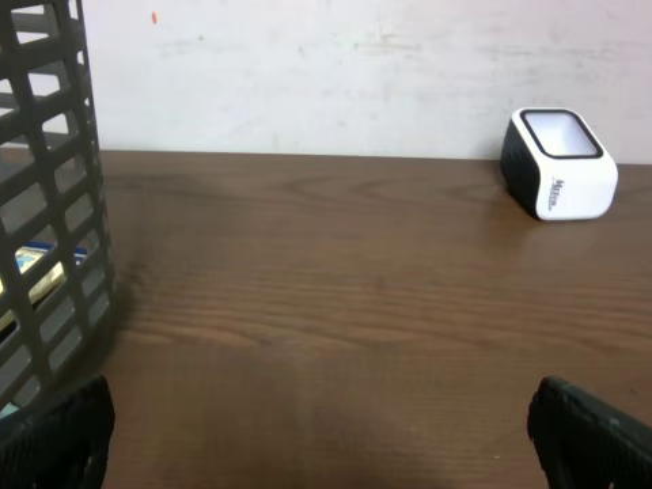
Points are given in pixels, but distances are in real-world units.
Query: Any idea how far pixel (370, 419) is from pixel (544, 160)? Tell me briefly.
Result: I get 32.8 centimetres.
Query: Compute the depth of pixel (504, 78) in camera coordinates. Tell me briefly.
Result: 54.7 centimetres, roughly.
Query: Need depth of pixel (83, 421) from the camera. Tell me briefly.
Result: Somewhere near 8.3 centimetres.
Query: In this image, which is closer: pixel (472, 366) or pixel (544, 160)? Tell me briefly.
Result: That's pixel (472, 366).
